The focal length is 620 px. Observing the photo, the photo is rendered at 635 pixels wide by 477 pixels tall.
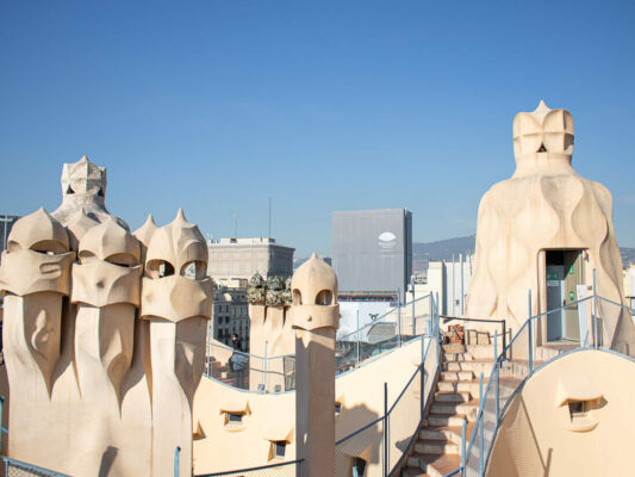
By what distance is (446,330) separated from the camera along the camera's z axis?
16.3 meters

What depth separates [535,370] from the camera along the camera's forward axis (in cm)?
975

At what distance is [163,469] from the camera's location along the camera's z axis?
761cm

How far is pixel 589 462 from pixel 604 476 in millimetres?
329

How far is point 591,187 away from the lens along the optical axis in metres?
14.2

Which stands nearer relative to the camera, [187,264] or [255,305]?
[187,264]

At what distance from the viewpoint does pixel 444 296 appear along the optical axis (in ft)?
125

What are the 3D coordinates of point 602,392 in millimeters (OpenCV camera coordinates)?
(4857, 2633, 10502)

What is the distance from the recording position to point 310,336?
28.3 ft

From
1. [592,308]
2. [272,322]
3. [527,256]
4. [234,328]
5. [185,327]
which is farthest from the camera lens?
[234,328]

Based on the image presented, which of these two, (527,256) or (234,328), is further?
(234,328)

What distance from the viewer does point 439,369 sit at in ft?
38.5

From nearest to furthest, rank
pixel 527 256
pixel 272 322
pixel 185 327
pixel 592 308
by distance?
pixel 185 327, pixel 592 308, pixel 527 256, pixel 272 322

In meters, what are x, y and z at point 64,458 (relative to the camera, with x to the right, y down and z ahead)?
(-3.17, 2.76, 7.91)

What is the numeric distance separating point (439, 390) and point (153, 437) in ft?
18.0

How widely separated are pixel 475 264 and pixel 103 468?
34.5 feet

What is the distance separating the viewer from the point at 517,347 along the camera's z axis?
1023 centimetres

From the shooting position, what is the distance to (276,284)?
2242 cm

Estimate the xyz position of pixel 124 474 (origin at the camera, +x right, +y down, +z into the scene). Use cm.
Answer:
(-238, 291, 776)

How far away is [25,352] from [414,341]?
7.64m

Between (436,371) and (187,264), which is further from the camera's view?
(436,371)

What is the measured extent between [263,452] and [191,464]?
7922mm

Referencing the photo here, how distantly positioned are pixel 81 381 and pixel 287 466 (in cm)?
534
